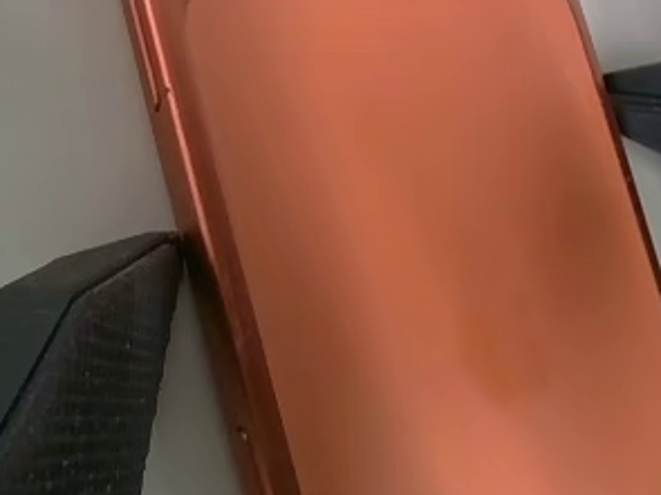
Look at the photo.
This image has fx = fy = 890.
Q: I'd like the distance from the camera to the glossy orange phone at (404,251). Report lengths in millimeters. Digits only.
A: 105
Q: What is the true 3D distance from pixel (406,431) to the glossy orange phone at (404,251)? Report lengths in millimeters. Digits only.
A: 21
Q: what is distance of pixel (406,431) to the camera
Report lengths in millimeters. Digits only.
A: 100
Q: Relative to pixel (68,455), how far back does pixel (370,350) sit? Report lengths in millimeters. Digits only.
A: 28
